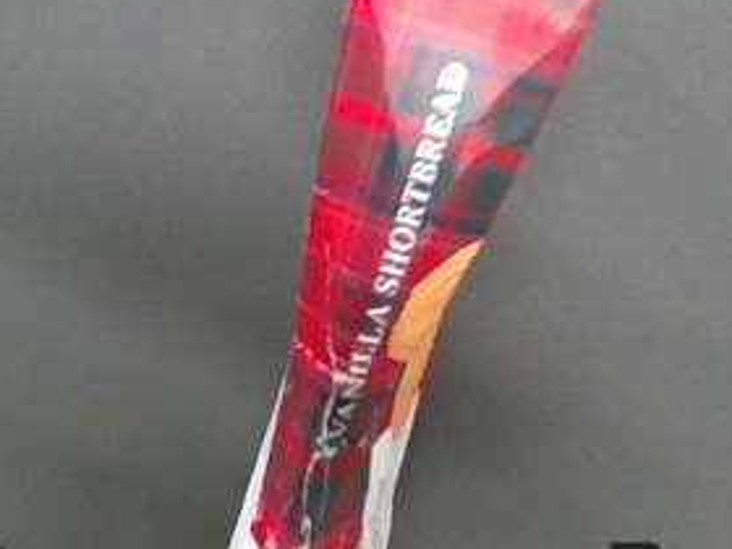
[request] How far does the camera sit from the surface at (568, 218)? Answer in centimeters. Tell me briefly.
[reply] From where the picture was taken, the surface at (568, 218) is about 28.9 centimeters away.
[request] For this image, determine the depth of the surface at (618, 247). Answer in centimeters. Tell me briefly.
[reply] In this image, the depth of the surface at (618, 247) is roughly 29.1 centimeters.
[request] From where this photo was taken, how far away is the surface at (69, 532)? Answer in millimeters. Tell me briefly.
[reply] The surface at (69, 532) sits 325 millimeters from the camera.
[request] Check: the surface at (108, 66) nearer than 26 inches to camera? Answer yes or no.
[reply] Yes.
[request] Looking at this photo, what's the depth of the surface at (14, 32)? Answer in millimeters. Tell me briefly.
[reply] The camera sees the surface at (14, 32) at a depth of 278 millimeters.
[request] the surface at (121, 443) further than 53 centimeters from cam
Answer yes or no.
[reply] No.
